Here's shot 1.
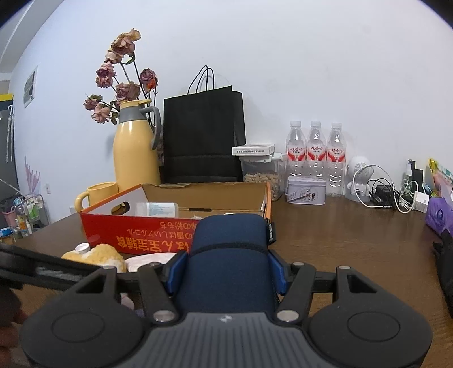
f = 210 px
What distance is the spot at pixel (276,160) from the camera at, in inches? 20.4 in
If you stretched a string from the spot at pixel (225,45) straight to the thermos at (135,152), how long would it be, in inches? 18.8 in
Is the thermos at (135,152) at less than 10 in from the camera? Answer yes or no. no
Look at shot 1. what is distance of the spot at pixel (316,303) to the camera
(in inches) 7.7 in
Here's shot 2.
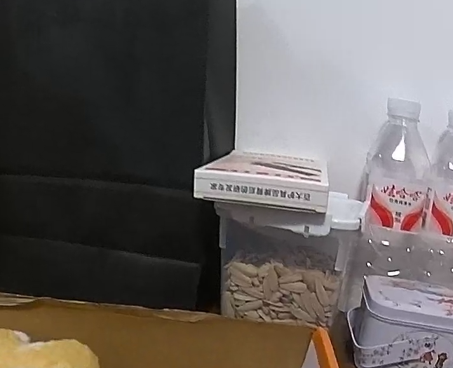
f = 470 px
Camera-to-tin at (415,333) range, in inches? 13.3 in
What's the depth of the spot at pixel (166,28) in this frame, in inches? 14.7 in
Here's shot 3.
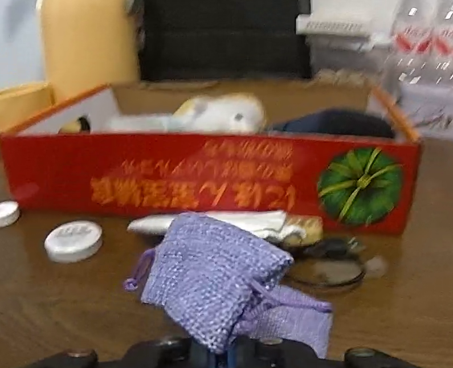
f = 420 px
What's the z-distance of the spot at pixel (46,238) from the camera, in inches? 11.5 in
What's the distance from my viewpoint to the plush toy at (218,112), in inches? 14.9 in
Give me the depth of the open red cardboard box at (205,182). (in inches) 11.6 in
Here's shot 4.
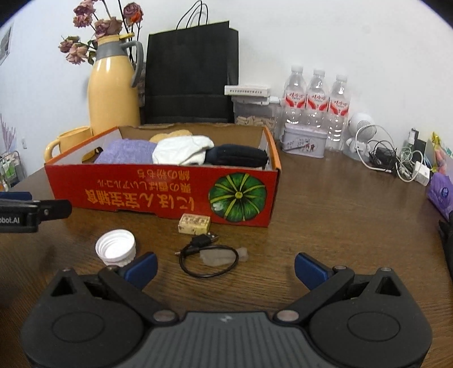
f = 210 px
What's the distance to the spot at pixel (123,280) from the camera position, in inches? 3.0 in
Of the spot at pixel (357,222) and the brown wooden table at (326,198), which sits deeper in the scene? the brown wooden table at (326,198)
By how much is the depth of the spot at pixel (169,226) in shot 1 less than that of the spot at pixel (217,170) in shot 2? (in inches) 2.7 in
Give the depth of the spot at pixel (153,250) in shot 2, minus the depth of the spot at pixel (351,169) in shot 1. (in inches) -5.0 in
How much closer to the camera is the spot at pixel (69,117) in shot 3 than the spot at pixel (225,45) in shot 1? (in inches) 6.2 in
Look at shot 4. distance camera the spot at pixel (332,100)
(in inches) 17.8 in
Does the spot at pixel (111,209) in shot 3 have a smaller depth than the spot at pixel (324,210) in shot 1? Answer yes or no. yes
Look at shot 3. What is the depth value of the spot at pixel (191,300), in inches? 4.8 in
